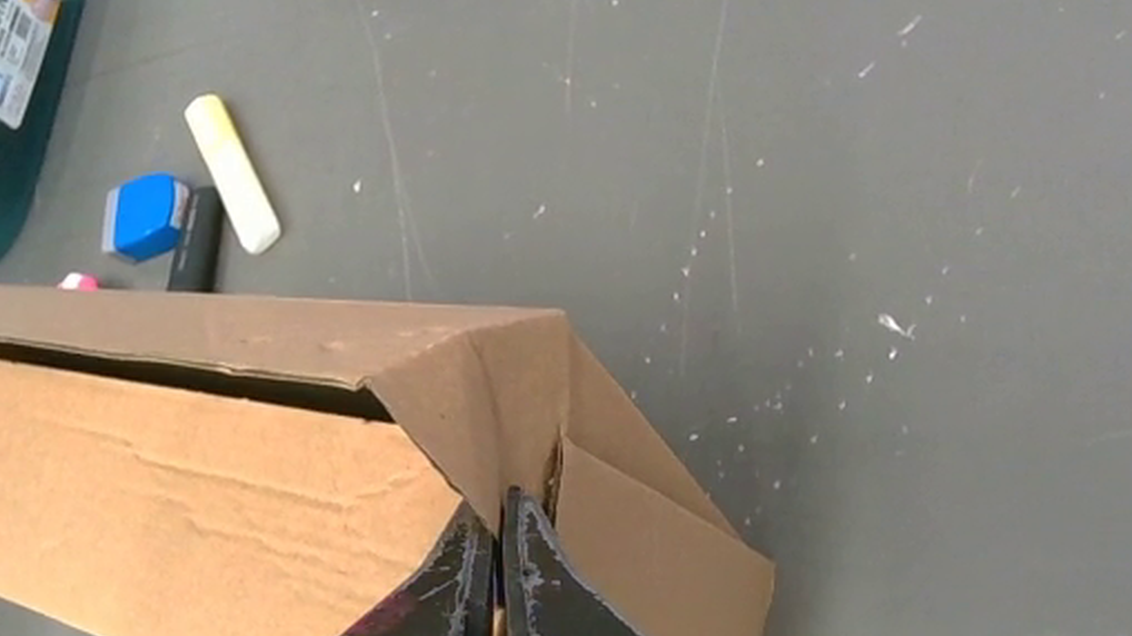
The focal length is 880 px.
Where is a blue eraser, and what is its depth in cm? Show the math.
Location: (147, 205)
Edge pixels: (132, 261), (154, 175)
Size in pixels = sqrt((154 - 132)^2 + (261 - 175)^2) = 89 px
True size: about 5.2 cm
Distance from the camera = focal length * true size / size in pixels = 880 * 5.2 / 89 = 51.4 cm
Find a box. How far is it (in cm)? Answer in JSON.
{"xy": [201, 479], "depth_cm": 20.2}
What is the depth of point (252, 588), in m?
0.187
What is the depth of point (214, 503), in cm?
19.8
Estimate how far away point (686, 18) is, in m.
0.384
